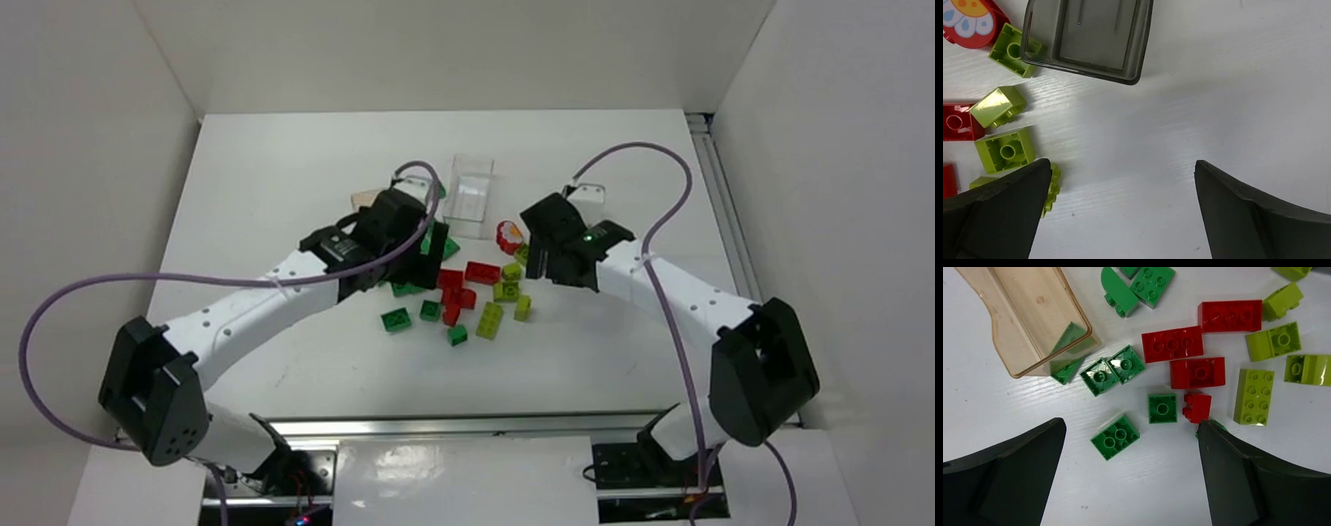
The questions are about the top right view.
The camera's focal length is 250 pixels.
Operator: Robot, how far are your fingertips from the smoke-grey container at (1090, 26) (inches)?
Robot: 5.4in
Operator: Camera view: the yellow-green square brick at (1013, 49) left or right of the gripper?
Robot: left
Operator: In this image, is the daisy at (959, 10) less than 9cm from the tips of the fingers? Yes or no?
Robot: no
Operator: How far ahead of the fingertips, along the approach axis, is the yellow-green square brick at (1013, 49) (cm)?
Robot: 10.2cm
